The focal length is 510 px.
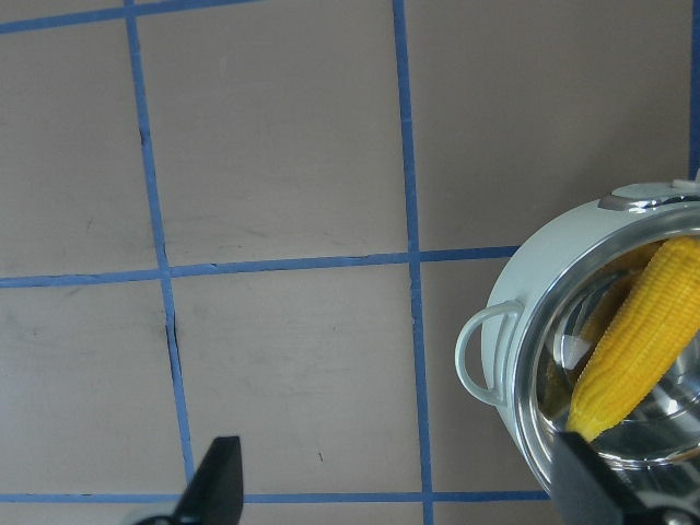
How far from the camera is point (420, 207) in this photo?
0.454m

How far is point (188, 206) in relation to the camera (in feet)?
1.558

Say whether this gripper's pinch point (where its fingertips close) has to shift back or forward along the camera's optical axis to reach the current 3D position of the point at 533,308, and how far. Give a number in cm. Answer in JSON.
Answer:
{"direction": "forward", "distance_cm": 16.4}

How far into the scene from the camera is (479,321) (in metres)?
0.347

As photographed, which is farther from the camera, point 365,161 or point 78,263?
point 78,263

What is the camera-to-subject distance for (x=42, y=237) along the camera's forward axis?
494 millimetres

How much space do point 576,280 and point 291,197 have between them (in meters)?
0.255

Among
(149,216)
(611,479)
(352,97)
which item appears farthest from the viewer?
(149,216)

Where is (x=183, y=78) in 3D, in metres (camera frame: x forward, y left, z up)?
(0.457, 0.155, 0.166)

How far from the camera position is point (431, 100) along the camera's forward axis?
43.9 centimetres

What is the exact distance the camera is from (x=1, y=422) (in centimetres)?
53.1

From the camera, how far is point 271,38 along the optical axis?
1.456 ft

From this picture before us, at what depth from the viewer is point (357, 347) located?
1.573ft

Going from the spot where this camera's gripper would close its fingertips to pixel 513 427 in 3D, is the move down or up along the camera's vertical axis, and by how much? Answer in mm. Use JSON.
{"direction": "down", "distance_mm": 53}

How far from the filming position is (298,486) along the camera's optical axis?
507 millimetres

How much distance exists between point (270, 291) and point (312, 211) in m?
0.086

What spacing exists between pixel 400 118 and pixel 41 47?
339mm

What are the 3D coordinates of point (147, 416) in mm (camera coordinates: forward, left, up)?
(512, 210, -157)

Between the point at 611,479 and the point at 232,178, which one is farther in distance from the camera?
the point at 232,178

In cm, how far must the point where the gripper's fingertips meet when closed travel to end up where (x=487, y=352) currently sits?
24.8

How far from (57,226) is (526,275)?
1.423 feet

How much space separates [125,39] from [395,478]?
0.483 m

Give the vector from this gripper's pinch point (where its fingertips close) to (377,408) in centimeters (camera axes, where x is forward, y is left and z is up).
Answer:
(32.6, -1.0, -8.3)

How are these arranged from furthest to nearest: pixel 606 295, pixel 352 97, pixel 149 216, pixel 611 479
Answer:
pixel 149 216 → pixel 352 97 → pixel 606 295 → pixel 611 479

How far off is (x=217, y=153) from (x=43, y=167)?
0.568 feet

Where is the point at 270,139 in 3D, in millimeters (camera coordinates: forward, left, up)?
(458, 76, 111)
